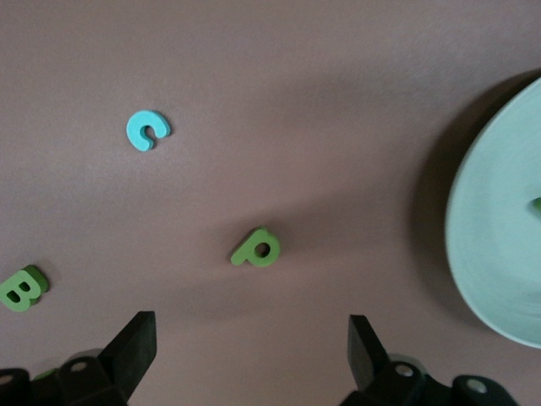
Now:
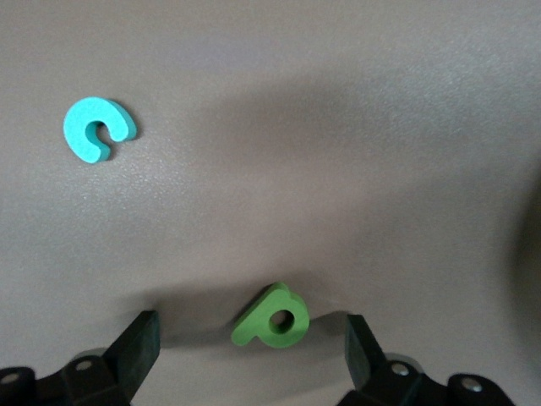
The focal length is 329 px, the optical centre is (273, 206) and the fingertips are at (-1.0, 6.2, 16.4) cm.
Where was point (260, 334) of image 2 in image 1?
[249, 257]
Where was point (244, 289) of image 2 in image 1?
[239, 230]
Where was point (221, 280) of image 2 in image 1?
[224, 224]
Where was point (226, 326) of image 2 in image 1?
[227, 253]
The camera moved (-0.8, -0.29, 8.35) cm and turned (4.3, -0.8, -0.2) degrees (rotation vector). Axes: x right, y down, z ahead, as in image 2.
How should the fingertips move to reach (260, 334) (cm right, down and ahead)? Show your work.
Same point in image 1: (249, 257)
Lens distortion: small
Without the rotation = (249, 257) rotated by (-4.3, 0.8, 0.2) degrees = (253, 282)
Shift in y = 282 - 334 = -52 px
Pixels from centre = 282 - 206 = 76 px
Depth = (focal length · move down - pixels from centre · move ahead) / shift = (329 · (-0.29) - 76 · 8.35) / (-52) = (-95.41 - 634.6) / (-52) = -730.01 / (-52) = 14.0 cm
Right of the camera = (x - centre x) · depth / focal length = (260 - 273) · 14.0 / 329 = -0.6 cm
Down from the camera = (y - centre y) · depth / focal length = (334 - 206) · 14.0 / 329 = 5.4 cm
From the fingertips = (right, down, depth) - fingertips = (-0.6, 5.4, 14.0) - (-1.0, 6.2, 16.4) = (0.4, -0.8, -2.4) cm
Between the fingers? yes
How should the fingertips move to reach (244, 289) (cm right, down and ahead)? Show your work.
Same point in image 1: (239, 230)
Lens distortion: small
Without the rotation = (239, 230) rotated by (-4.3, 0.8, 0.2) degrees = (243, 255)
Shift in y = 255 - 289 = -34 px
Pixels from centre = 255 - 206 = 49 px
Depth = (focal length · move down - pixels from centre · move ahead) / shift = (329 · (-0.29) - 49 · 8.35) / (-34) = (-95.41 - 409.15) / (-34) = -504.56 / (-34) = 14.8 cm
Right of the camera = (x - centre x) · depth / focal length = (244 - 273) · 14.8 / 329 = -1.3 cm
Down from the camera = (y - centre y) · depth / focal length = (289 - 206) · 14.8 / 329 = 3.7 cm
From the fingertips = (right, down, depth) - fingertips = (-1.3, 3.7, 14.8) - (-1.0, 6.2, 16.4) = (-0.3, -2.5, -1.6) cm
Between the fingers? no
